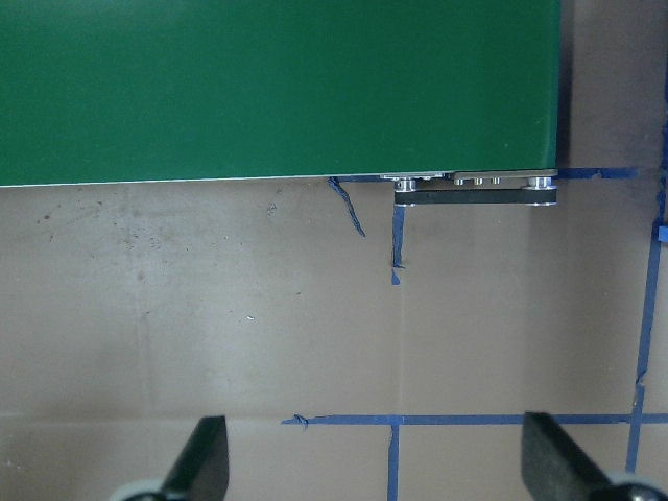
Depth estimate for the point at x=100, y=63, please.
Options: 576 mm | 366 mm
366 mm
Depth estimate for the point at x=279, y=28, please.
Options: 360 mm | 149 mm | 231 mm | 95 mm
360 mm
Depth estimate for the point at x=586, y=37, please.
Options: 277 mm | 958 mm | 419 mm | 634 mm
419 mm
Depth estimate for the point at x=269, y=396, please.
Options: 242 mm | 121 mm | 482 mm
482 mm
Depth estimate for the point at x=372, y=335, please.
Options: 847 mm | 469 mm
469 mm
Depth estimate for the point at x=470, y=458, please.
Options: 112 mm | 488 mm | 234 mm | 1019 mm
488 mm
